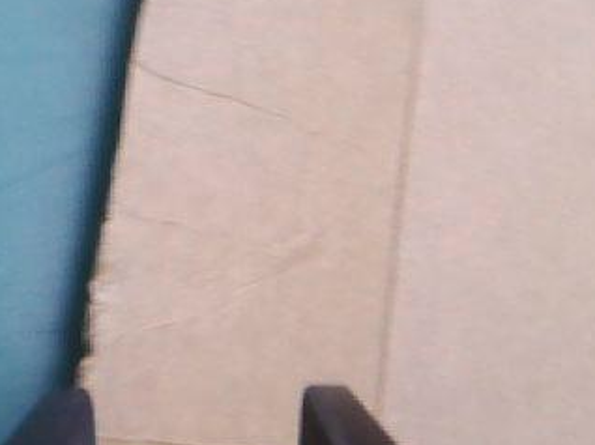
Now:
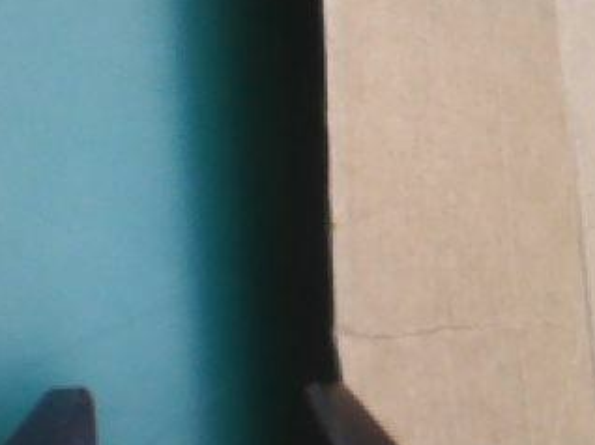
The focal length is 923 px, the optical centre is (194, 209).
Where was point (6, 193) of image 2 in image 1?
out of view
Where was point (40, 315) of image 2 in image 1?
out of view
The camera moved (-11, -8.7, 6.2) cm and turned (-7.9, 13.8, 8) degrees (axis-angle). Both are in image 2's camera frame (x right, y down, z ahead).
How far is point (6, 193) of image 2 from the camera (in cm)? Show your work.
In image 1: out of view, so can't triangulate
Depth ~ 13.4 cm
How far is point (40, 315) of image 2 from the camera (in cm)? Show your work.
In image 1: out of view, so can't triangulate
Depth ~ 13.5 cm
